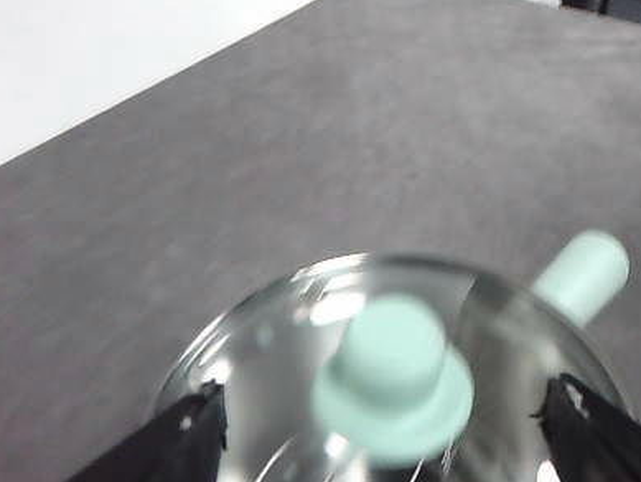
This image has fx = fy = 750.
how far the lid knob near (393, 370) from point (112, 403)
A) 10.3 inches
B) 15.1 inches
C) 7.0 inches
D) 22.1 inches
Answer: A) 10.3 inches
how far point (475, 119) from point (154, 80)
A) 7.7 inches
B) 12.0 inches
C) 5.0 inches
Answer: B) 12.0 inches
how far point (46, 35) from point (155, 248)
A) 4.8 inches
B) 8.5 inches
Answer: B) 8.5 inches
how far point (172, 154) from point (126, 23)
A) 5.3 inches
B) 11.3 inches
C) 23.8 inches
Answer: A) 5.3 inches
